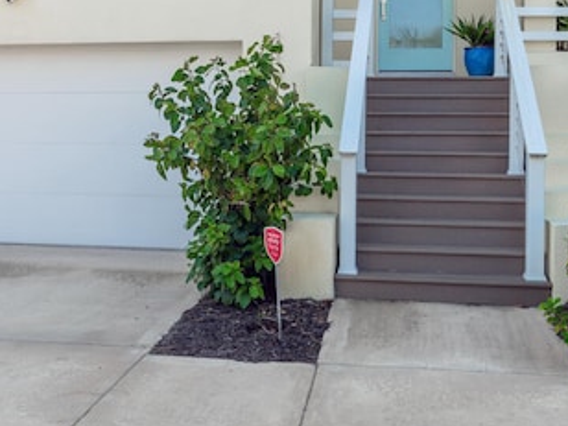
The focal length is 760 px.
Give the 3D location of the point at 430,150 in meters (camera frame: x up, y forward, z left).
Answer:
(0.61, 7.24, -1.40)

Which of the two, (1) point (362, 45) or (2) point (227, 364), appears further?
(1) point (362, 45)

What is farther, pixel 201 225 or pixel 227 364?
pixel 201 225

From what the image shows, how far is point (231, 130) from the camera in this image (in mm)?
5596

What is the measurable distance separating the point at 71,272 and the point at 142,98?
207cm

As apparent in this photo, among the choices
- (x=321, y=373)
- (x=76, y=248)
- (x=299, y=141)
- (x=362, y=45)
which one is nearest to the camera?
(x=321, y=373)

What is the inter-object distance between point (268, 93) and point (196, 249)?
4.31 feet

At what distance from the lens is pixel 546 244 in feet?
19.8

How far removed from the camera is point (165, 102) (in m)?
5.78

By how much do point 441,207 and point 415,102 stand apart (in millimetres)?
1585

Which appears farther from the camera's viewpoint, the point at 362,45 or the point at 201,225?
the point at 362,45

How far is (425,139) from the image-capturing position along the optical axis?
24.0 ft

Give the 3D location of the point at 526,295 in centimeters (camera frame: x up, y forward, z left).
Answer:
(-62, 585, -183)

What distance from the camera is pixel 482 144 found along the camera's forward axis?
23.7ft

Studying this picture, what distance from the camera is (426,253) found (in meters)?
6.15

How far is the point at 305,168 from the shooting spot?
5650mm

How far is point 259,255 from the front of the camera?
565 cm

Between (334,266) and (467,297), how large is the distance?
105cm

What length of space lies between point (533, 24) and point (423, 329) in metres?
4.46

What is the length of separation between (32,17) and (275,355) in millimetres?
4972

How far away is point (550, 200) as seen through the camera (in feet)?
20.3

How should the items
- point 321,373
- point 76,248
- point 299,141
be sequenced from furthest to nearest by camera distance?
point 76,248, point 299,141, point 321,373

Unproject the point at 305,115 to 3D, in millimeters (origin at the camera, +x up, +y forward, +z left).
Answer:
(742, 5687, -160)
